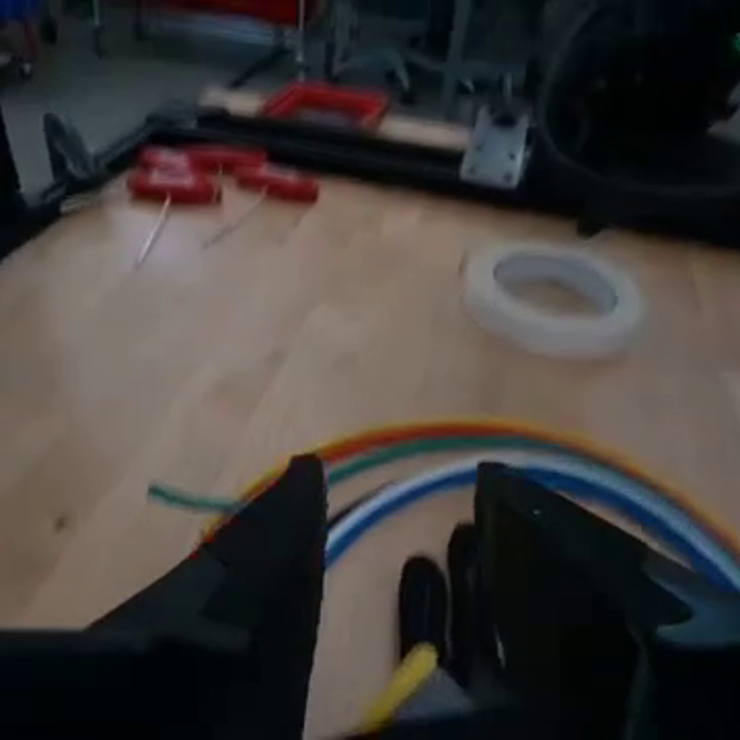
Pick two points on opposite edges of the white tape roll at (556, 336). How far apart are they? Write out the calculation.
Physical size: about 12.1 cm
Opposite edges: (466, 288), (643, 314)
Apparent size = sqrt((643 - 466)^2 + (314 - 288)^2) = 179 px
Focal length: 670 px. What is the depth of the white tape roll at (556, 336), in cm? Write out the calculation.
Distance from the camera = focal length * physical size / apparent size = 670 * 12.1 / 179 = 45.3 cm
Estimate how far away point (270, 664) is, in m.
0.066
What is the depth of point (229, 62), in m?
3.438
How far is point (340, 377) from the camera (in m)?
0.383
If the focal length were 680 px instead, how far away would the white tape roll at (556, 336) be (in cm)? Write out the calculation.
Distance from the camera = focal length * physical size / apparent size = 680 * 12.1 / 179 = 46.0 cm
